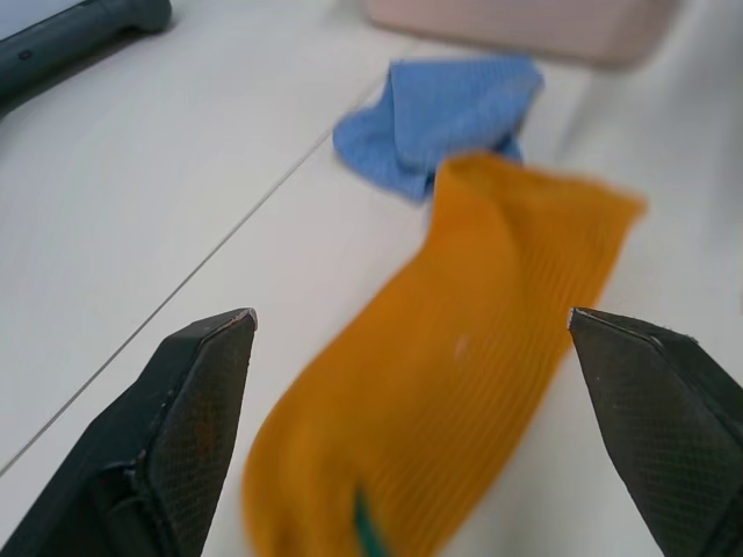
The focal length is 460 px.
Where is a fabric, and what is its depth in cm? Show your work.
Location: (403, 420)
Edge pixels: (359, 316), (524, 430)
Apparent span = √((524 − 359)² + (430 − 316)²) = 201 px
True span ≈ 8.0 cm
Distance = focal length × true span ÷ apparent span = 460 × 8.0 ÷ 201 = 18.3 cm
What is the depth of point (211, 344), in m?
0.077
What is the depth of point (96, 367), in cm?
21.3
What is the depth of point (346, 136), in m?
0.273
